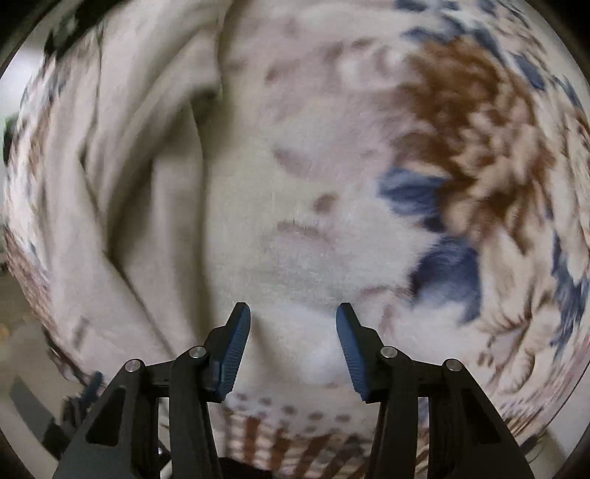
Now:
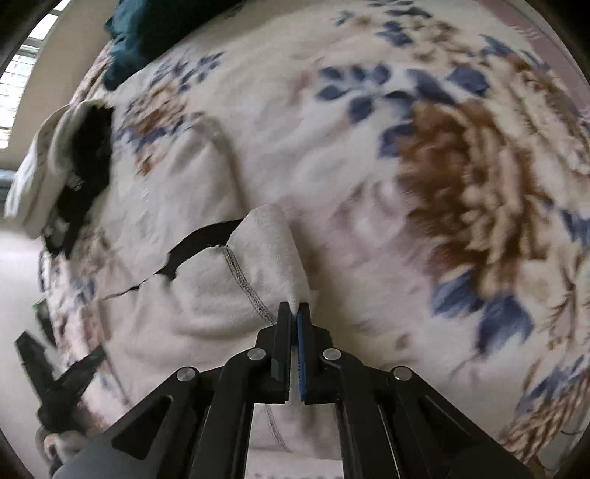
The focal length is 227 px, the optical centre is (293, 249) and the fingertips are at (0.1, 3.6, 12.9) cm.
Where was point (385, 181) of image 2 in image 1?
[397, 49]
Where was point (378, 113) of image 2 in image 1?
[425, 16]
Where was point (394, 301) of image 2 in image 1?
[340, 148]
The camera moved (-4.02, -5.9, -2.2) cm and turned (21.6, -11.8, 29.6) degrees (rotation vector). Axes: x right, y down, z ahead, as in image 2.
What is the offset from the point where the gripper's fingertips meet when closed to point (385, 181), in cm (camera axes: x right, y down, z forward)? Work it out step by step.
Same point in image 1: (397, 49)
Lens distortion: too large to triangulate
Estimated depth ~ 14.7 cm
Right of the camera ~ 6.6 cm
Down from the camera ~ -4.8 cm
From the fingertips = (right, down, depth) - fingertips = (6.6, -4.8, 14.7) - (0.1, 3.6, 12.9) = (6.5, -8.4, 1.8) cm
Between the fingers? no
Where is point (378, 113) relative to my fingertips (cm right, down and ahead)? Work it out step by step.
Same point in image 1: (425, 16)
Lens distortion: too large to triangulate
Estimated depth ~ 14.7 cm
Right of the camera ~ 6.8 cm
Down from the camera ~ -10.8 cm
From the fingertips = (right, down, depth) - fingertips = (6.8, -10.8, 14.7) - (0.1, 3.6, 12.9) = (6.7, -14.4, 1.8) cm
Between the fingers? no
